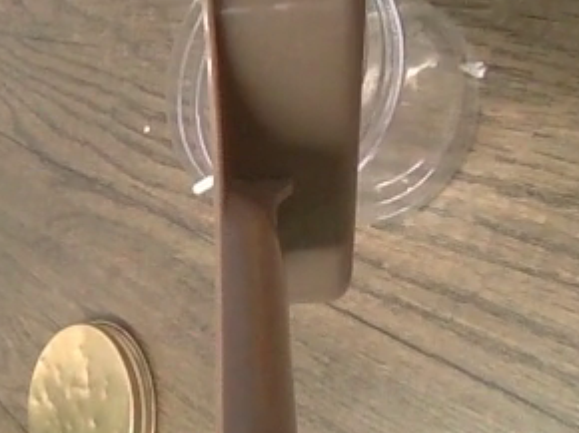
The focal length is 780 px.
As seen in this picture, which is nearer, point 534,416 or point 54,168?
point 534,416

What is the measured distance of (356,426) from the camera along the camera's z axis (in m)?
0.270

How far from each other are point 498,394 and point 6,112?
0.333 meters

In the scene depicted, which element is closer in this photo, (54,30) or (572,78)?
(572,78)

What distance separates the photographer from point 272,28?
110 mm

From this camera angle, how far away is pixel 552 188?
0.237m

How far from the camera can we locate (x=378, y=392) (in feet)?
0.874

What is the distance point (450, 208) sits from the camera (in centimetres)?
25.8

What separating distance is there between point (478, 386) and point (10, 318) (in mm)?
277

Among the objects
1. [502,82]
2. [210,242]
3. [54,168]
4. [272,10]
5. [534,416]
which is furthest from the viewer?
[54,168]

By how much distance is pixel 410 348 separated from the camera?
26.1 centimetres

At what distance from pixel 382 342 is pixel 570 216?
0.075m

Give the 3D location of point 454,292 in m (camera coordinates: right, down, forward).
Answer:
(0.053, 0.025, 0.253)

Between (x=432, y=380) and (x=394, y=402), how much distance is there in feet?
0.054

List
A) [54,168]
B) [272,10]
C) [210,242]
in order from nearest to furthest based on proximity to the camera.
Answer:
[272,10]
[210,242]
[54,168]

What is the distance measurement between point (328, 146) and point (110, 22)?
0.301 m

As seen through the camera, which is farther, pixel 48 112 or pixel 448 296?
pixel 48 112

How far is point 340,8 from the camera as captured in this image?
0.360ft

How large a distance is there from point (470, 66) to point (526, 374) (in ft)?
0.328

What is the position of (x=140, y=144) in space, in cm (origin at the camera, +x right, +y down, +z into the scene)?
(-7.0, -3.4, 36.6)

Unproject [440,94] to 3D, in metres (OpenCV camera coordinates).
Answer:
(0.049, -0.040, 0.257)

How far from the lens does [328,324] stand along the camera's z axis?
0.283 meters

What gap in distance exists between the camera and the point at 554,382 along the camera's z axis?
22.9cm
